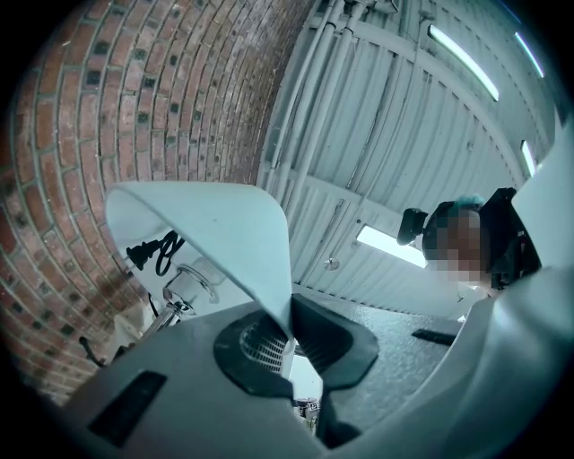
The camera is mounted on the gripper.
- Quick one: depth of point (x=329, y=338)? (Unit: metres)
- 0.06 metres
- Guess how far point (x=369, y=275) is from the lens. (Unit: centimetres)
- 206 centimetres
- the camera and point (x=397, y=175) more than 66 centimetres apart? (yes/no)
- yes
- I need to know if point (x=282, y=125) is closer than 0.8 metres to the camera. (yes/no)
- no
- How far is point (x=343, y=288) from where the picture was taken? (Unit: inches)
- 91 inches
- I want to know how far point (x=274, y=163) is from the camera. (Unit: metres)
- 1.21 metres
